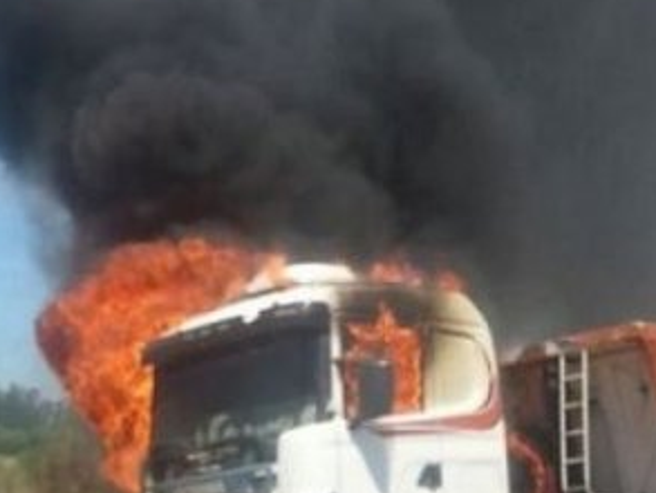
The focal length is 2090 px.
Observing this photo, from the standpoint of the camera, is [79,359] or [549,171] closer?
[79,359]

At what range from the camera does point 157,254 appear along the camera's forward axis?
875 inches

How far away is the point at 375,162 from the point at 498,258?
2.68m

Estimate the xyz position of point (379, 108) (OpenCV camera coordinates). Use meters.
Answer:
(0.65, -1.73, 26.29)

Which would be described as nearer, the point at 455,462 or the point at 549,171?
the point at 455,462

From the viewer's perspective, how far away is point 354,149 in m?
25.7

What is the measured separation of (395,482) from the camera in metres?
16.7

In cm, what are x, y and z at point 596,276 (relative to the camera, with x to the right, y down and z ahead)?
(389, 44, 3016)

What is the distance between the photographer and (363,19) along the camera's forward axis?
26.5 m

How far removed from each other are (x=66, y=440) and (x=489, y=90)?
28.6 ft

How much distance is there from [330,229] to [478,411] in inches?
282

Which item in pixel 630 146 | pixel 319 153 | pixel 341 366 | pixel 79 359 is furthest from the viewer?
pixel 630 146

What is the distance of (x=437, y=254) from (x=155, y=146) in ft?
14.8

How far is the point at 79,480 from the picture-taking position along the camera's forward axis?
34817 millimetres

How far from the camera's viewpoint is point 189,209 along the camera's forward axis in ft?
77.7

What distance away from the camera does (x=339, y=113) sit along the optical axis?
1007 inches

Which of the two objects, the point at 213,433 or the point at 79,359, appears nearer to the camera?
the point at 213,433

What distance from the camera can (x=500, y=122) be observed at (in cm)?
2718

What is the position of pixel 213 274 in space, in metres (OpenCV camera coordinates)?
(-1.19, 0.29, 21.94)

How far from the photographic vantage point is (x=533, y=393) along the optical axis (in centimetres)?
1994

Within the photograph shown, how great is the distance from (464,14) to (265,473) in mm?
13058

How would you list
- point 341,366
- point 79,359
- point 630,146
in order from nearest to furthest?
point 341,366
point 79,359
point 630,146

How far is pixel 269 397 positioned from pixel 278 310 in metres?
0.71
